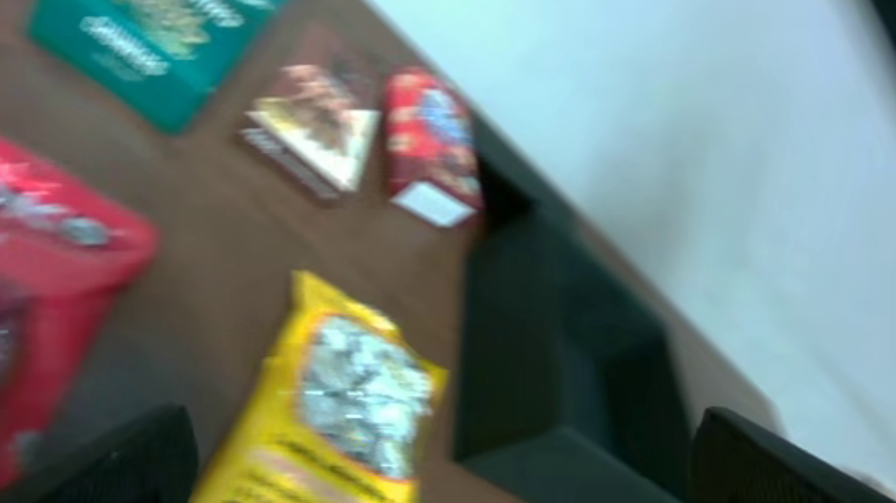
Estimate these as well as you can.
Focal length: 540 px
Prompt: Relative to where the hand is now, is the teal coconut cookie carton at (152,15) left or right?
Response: left

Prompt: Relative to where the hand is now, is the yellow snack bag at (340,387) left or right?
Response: left

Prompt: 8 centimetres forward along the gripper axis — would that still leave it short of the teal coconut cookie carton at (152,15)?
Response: yes

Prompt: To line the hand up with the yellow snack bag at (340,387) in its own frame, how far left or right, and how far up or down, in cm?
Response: 5 centimetres to the left, 10 centimetres down

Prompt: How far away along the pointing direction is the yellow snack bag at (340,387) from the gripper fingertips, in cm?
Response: 13 centimetres

